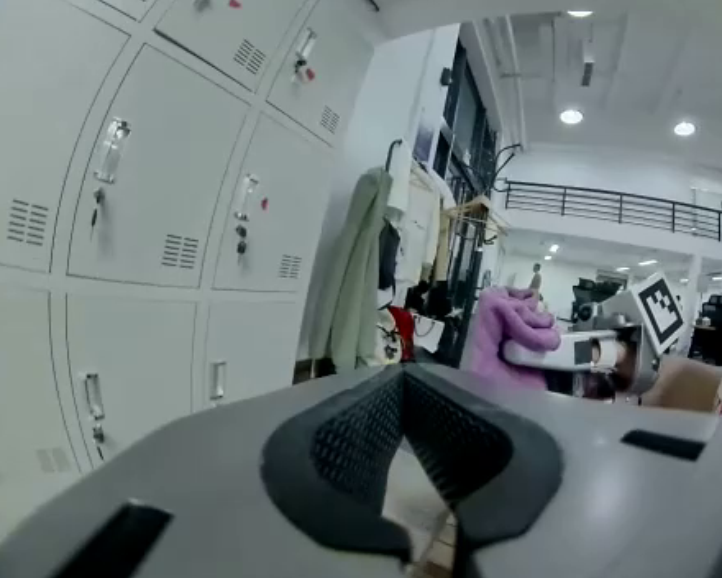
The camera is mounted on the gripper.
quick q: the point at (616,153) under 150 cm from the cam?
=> No
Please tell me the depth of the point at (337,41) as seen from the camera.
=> 54 cm or so.
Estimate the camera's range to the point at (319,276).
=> It's 139 cm away.
